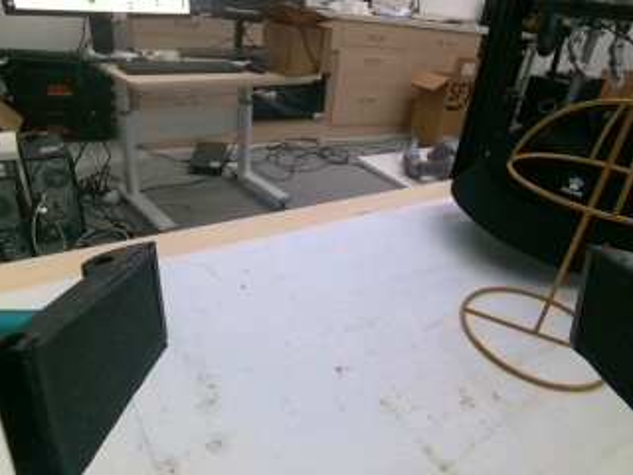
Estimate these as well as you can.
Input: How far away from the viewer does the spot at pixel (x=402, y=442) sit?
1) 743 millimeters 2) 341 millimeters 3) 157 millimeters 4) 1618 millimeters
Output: 2
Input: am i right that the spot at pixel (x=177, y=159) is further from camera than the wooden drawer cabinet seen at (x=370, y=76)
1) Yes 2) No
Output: 2
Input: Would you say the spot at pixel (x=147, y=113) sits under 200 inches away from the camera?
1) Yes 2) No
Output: 1
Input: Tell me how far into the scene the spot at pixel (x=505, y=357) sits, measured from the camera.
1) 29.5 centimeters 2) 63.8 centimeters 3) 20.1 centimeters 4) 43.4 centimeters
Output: 4
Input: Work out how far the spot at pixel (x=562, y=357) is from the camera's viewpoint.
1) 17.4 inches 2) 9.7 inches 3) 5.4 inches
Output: 1
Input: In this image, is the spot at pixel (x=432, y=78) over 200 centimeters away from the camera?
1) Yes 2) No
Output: 1
